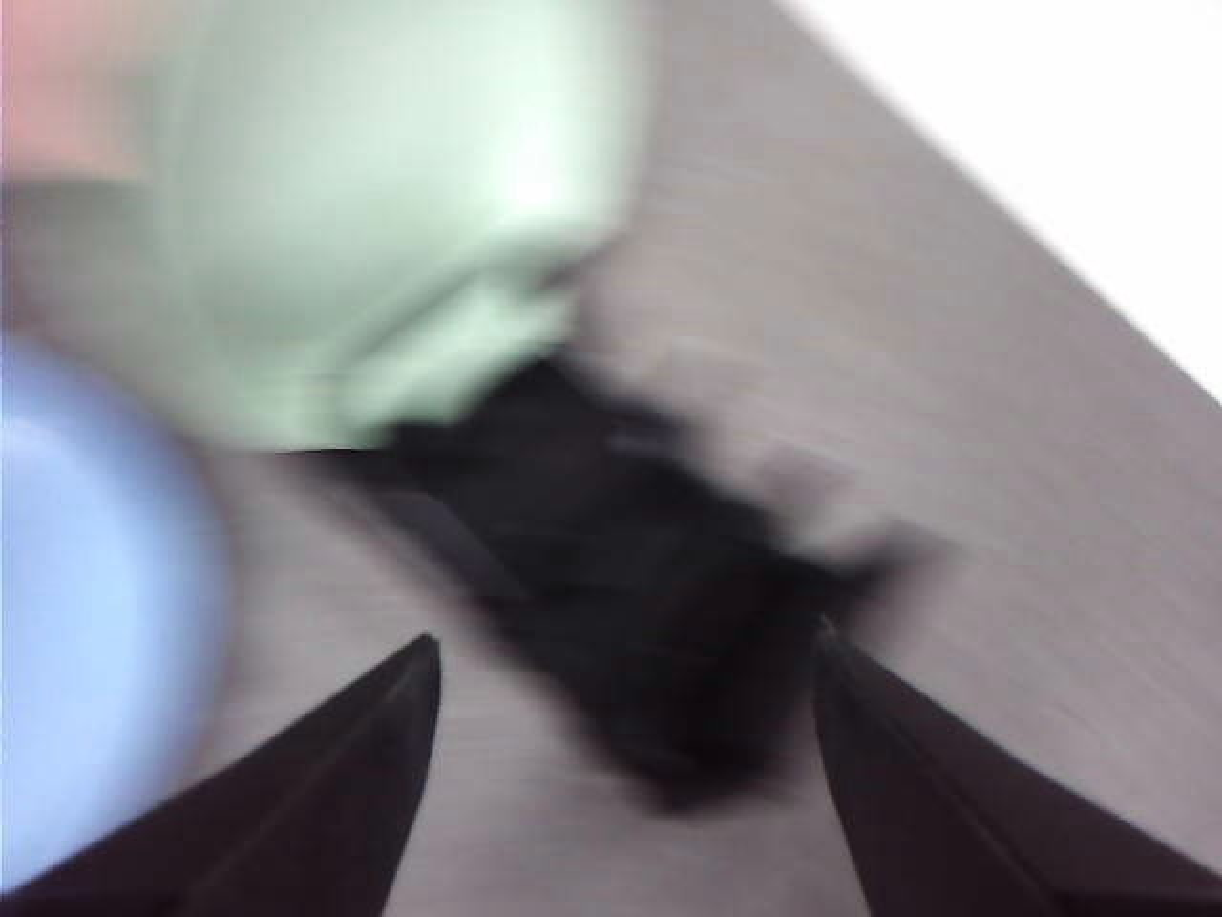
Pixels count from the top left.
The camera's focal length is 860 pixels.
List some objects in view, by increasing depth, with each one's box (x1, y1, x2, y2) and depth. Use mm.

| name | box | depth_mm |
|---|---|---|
| light blue plate | [0, 340, 225, 888] | 276 |
| light green cup | [139, 0, 643, 449] | 317 |
| black cloth | [323, 361, 890, 806] | 329 |

